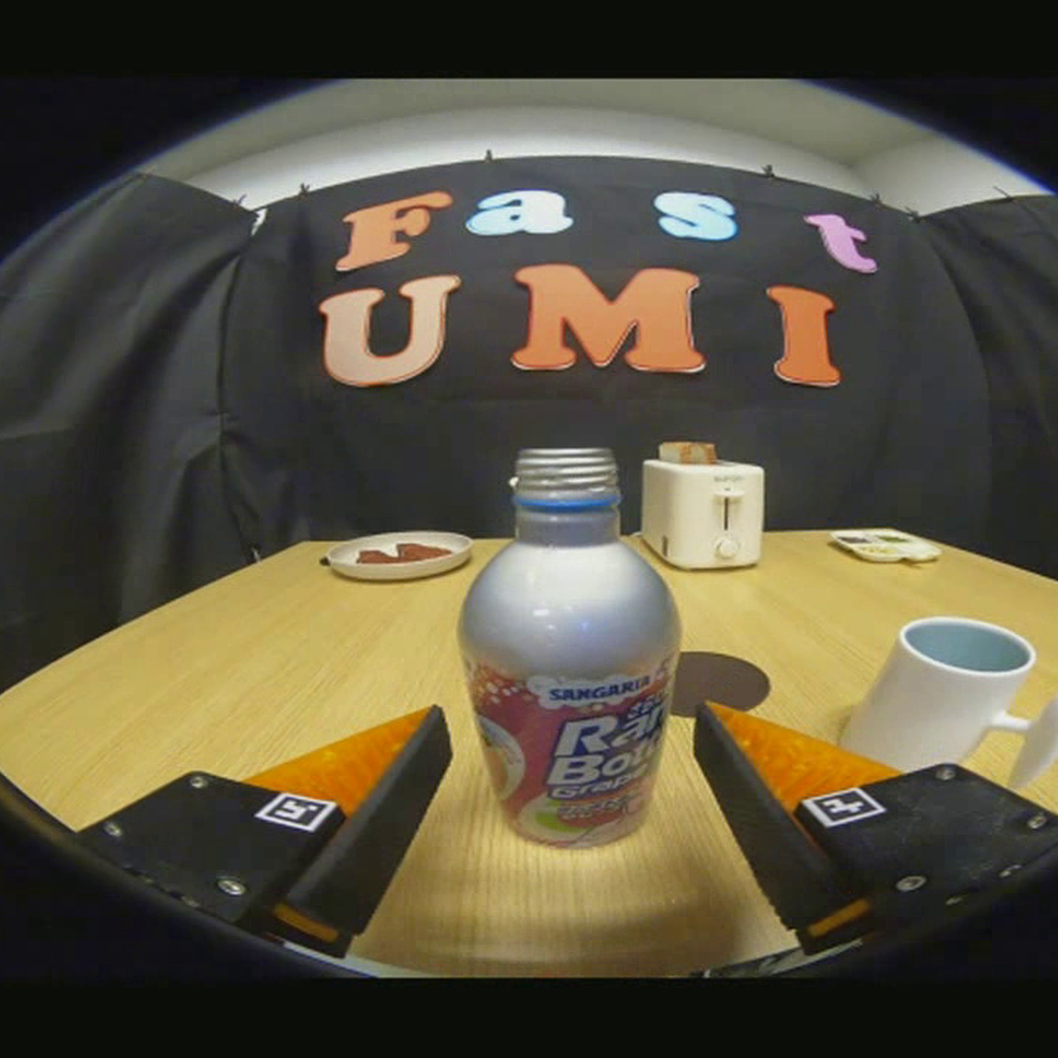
[request] In the real world, how wide is the bottle?
[reply] 64mm
[request] How far away from the viewer does the table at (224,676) sit?
[reply] 294mm
[request] Looking at this photo, what's the depth of the bottle?
[reply] 123mm
